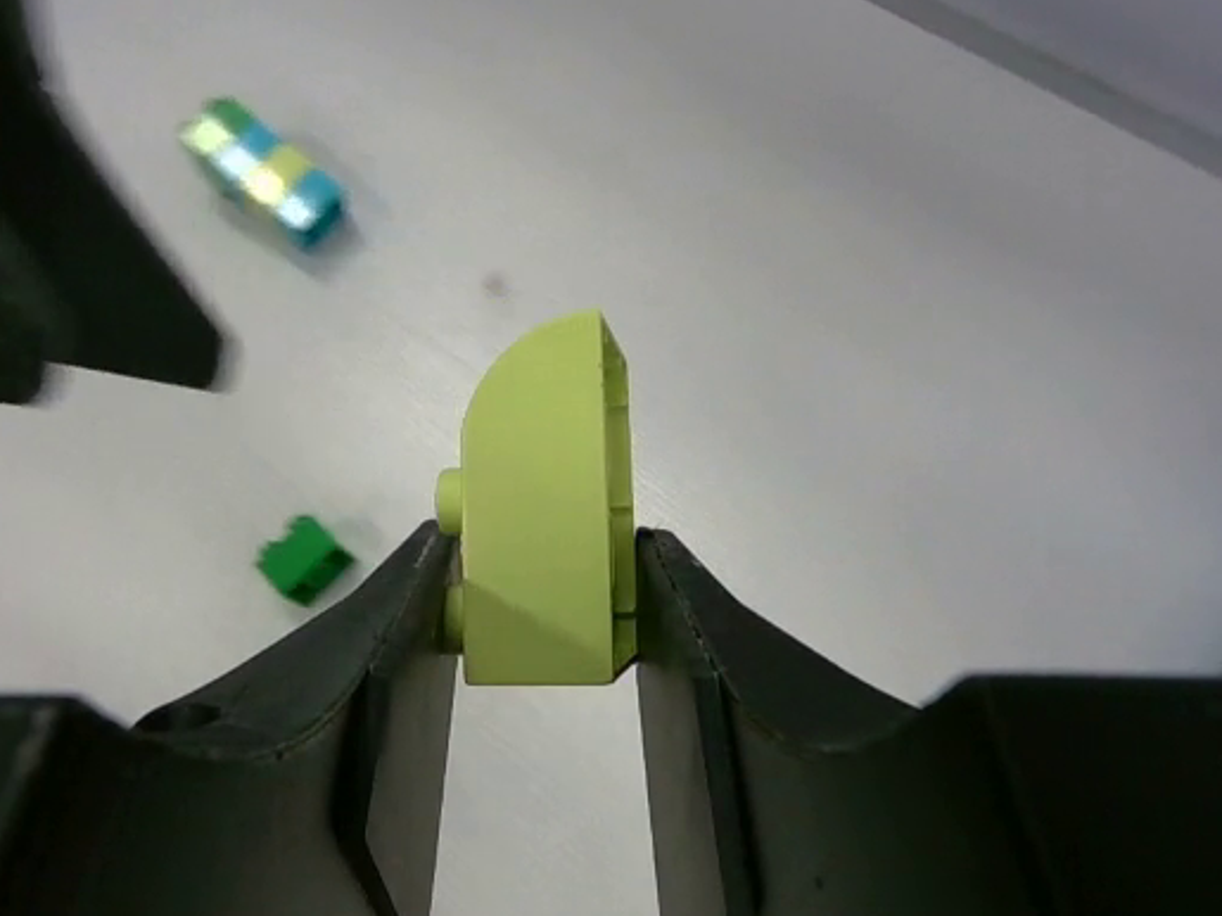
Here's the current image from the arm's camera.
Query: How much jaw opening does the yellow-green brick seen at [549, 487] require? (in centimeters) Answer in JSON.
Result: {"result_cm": 2.8}
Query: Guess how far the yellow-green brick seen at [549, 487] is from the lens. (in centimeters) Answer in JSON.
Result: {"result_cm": 12.5}
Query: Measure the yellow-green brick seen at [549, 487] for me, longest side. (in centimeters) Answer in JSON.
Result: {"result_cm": 4.7}
